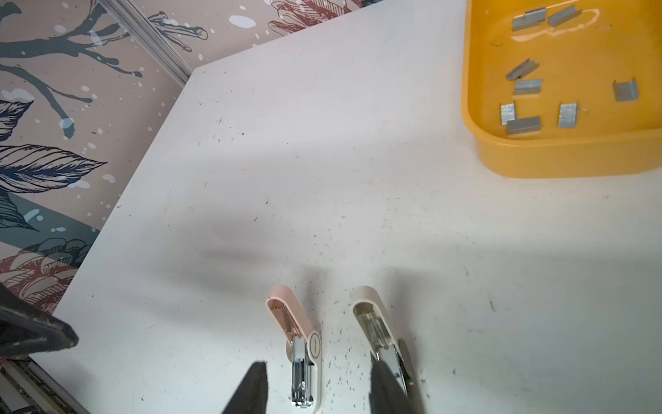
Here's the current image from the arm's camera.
Q1. Does pixel (128, 396) appear deeper in the image than pixel (442, 16)?
A1. No

Q2. Which is at less depth: pixel (593, 223) or pixel (126, 19)? Reply in plain English.
A2. Pixel (593, 223), by the look of it.

Q3. Which is nearer to us in this shot, pixel (76, 3) or pixel (179, 205)? Reply in plain English.
A3. The nearer one is pixel (179, 205).

